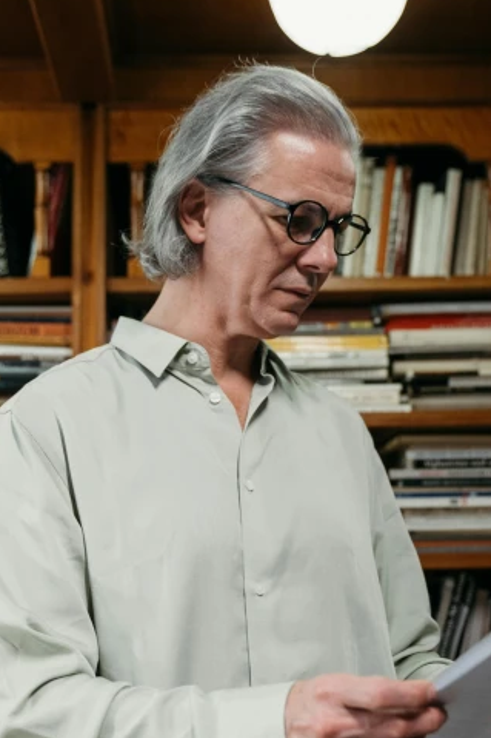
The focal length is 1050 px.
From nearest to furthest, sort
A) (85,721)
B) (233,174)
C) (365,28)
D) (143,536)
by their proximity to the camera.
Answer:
(85,721) → (143,536) → (233,174) → (365,28)

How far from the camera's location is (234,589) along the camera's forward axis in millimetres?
1014

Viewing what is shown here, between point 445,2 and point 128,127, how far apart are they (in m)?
0.72

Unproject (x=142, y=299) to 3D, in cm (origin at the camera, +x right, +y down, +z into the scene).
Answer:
(-23, -15, 229)

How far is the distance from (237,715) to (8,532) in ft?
0.95

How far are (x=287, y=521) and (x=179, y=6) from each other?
1482mm

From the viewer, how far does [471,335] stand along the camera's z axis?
2270 mm

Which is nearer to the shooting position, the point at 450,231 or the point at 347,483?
the point at 347,483

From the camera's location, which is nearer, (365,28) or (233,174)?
(233,174)

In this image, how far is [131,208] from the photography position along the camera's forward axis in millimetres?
2315

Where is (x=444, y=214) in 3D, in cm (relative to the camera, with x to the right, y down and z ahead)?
(44, -34, 234)

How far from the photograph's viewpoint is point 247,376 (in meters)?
1.23

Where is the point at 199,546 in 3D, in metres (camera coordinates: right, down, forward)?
(-0.04, 0.17, 1.01)

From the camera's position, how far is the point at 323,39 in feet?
6.61

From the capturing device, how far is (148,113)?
2.33 metres

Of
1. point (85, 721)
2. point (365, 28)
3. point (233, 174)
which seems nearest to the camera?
point (85, 721)

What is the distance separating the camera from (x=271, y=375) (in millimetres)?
1221

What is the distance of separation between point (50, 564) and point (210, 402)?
28 centimetres

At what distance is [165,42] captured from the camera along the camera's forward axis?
2.36m

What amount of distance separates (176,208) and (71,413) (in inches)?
12.8

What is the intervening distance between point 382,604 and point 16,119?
156 cm

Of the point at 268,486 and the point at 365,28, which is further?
the point at 365,28

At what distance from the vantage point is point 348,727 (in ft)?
2.47
